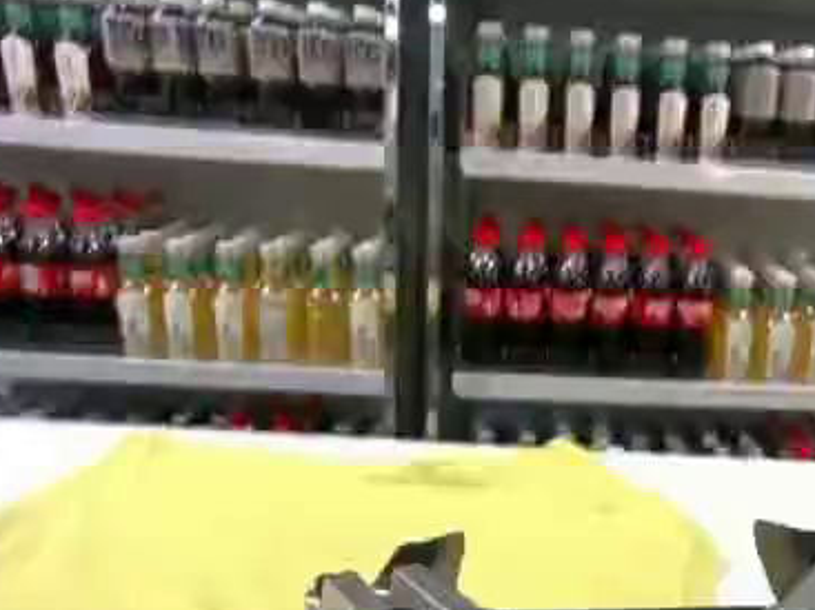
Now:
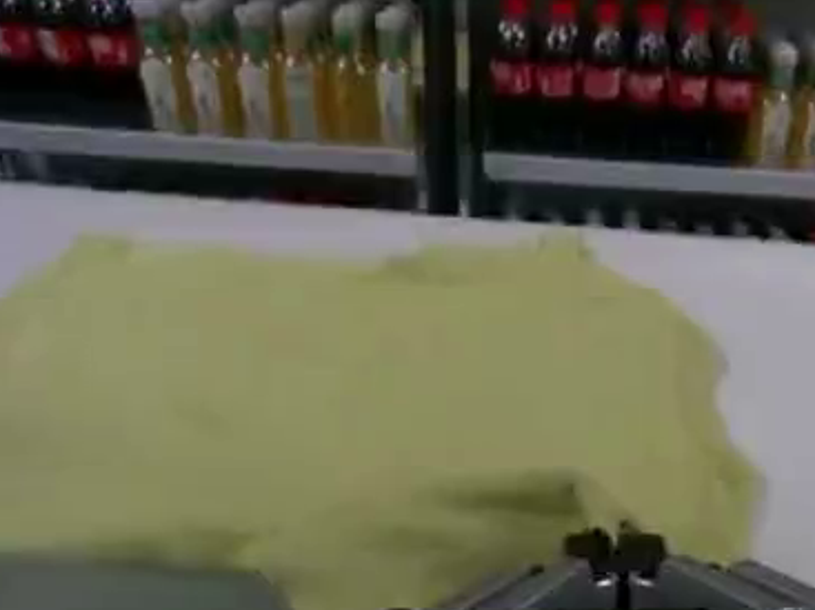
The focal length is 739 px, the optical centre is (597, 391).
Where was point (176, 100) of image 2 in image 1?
[150, 327]
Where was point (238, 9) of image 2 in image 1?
[220, 245]
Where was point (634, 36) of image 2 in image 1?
[598, 263]
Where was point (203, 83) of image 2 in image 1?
[177, 311]
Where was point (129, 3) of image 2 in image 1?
[116, 241]
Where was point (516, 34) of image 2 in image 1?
[486, 262]
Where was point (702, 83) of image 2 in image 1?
[665, 303]
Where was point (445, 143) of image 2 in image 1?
[415, 363]
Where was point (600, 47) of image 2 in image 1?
[567, 273]
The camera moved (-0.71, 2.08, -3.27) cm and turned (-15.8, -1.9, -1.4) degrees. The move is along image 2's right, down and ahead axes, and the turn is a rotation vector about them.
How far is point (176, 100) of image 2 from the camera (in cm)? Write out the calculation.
In image 1: (150, 327)
Lens distortion: small
Corrected for the turn = (150, 327) rotated by (15.8, 1.9, 1.4) degrees = (159, 103)
Shift in x = 159 - 176 = -17 px
Pixels from centre = 159 - 597 = -438 px
Depth = (focal length * move right - pixels from centre * move ahead) / shift = (739 * (-0.71) - (-438) * (-3.27)) / (-17) = (-524.69 - 1432.26) / (-17) = -1956.95 / (-17) = 115.1 cm
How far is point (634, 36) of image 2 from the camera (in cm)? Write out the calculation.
In image 1: (598, 263)
Lens distortion: small
Corrected for the turn = (598, 263) rotated by (15.8, 1.9, 1.4) degrees = (630, 37)
Shift in x = 630 - 634 = -4 px, too small to triangulate
Estimated depth: about 116.4 cm
